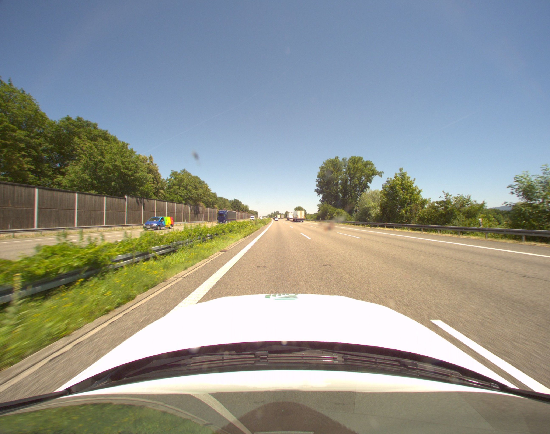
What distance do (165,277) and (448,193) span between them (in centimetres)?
2476

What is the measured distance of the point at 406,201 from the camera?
26.8 metres

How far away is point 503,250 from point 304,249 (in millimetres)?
8594

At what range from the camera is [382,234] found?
17859mm

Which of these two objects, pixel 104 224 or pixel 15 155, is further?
pixel 104 224

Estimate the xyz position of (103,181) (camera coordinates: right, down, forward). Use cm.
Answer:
(-2575, -494, 3021)

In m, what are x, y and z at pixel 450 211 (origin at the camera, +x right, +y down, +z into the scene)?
(16.95, -0.43, 20.31)

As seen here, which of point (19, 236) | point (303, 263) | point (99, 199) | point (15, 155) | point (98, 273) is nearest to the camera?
point (98, 273)

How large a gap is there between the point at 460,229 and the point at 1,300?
21.2 metres

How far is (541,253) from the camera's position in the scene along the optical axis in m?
8.01

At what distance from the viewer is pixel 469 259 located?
7152mm

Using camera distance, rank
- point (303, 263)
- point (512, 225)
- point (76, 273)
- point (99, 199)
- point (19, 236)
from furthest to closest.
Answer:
point (99, 199), point (19, 236), point (512, 225), point (303, 263), point (76, 273)

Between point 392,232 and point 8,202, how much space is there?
115ft

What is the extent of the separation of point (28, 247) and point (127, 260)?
39.1ft

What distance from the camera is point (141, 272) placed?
15.3 feet

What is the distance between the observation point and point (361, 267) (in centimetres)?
618

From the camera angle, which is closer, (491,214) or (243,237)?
(243,237)

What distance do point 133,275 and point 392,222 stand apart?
30214 millimetres

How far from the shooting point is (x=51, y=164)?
37027 millimetres

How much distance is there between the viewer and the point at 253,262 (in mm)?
7193

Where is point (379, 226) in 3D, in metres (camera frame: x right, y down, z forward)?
(15.38, 1.59, 31.38)

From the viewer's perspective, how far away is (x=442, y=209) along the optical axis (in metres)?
21.6

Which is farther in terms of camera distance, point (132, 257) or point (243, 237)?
point (243, 237)
